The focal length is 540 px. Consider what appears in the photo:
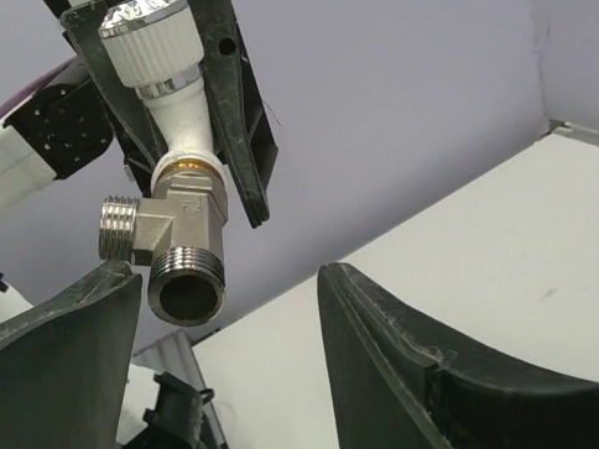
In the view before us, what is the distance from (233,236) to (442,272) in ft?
1.03

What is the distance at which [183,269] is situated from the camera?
146 mm

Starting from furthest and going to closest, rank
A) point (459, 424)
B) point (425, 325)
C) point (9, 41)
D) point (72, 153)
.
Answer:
point (9, 41), point (72, 153), point (425, 325), point (459, 424)

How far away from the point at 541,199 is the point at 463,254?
0.15 m

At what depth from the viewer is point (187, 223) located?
16.4 centimetres

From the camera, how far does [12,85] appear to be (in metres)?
0.62

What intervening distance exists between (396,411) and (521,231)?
2.446 ft

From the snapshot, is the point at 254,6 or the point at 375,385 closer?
the point at 375,385

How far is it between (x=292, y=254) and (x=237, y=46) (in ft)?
2.19

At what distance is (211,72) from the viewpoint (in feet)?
0.76

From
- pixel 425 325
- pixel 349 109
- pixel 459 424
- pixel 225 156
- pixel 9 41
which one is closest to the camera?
pixel 459 424

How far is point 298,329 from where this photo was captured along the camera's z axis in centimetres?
78.3

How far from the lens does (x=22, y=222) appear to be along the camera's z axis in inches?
27.63

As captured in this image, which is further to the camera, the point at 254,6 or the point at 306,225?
the point at 306,225

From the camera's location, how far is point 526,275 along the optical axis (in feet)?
2.33

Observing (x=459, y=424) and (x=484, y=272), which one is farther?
(x=484, y=272)

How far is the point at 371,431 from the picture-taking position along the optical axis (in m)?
0.11

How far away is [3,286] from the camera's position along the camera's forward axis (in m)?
0.47

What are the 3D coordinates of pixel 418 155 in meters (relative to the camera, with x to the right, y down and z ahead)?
(0.196, -0.116, 0.914)

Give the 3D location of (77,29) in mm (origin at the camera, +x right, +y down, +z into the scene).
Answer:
(-102, -90, 231)

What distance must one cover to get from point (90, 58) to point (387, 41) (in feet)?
2.13

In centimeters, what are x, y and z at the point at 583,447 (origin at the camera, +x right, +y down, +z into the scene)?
(2.5, 1.9, 5.0)

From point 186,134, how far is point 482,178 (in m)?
0.78
